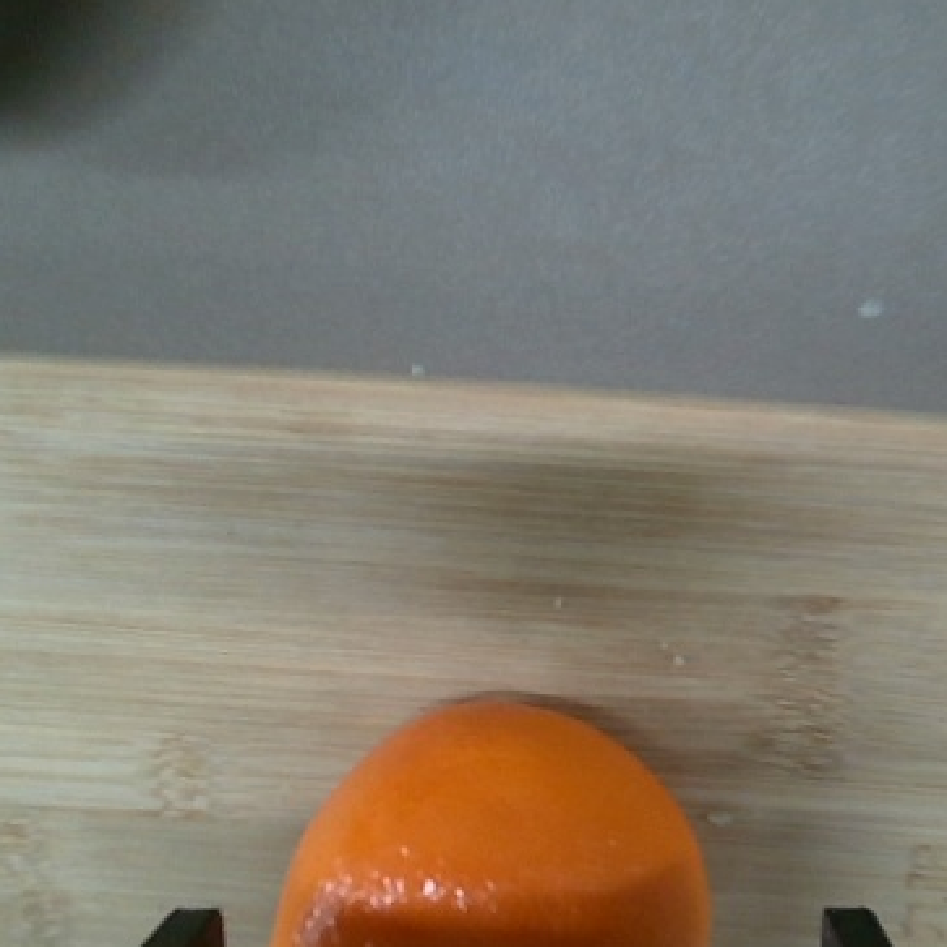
Measured against the claw, the cutting board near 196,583 lies left.
Looking through the wrist camera, the vertical separation between the gripper's forward line and the cutting board is two inches up.
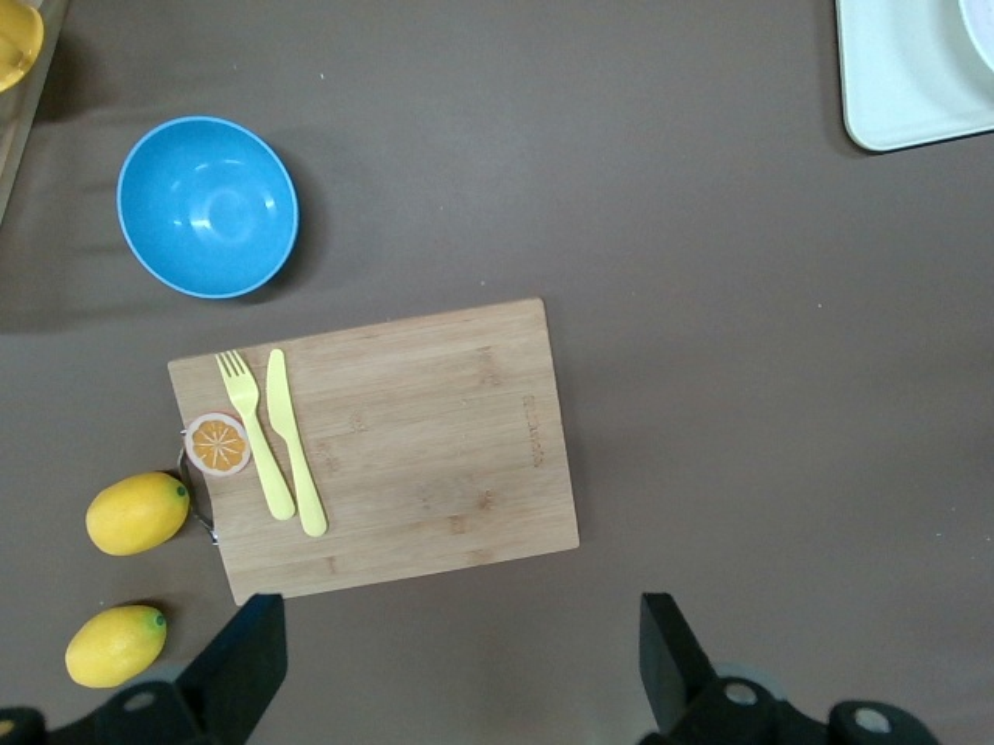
Measured against the claw, the orange near 215,441 lies left.
